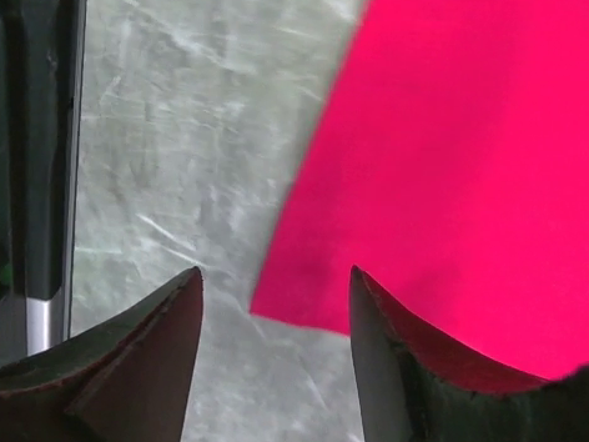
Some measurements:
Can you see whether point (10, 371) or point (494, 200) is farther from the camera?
point (494, 200)
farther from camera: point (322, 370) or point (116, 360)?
point (322, 370)
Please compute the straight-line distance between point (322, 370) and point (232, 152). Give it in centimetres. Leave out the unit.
10.9
